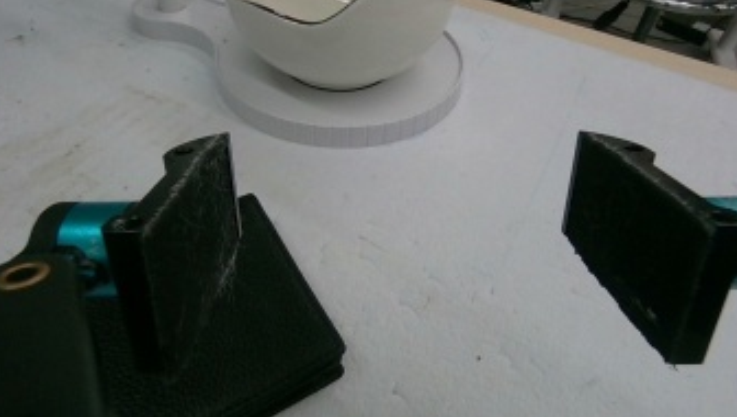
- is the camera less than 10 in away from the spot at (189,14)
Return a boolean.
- False
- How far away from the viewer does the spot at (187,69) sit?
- That's 321 mm.
